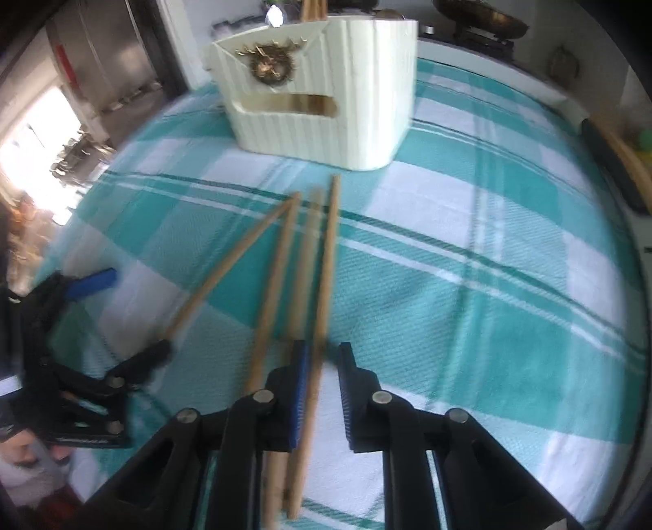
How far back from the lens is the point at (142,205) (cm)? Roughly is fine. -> 22 cm.
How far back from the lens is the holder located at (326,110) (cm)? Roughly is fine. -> 15 cm.
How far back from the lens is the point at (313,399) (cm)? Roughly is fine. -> 12 cm.
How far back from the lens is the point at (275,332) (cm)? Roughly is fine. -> 14 cm.
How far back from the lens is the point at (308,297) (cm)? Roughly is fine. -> 15 cm.
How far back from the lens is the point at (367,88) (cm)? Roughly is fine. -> 12 cm.
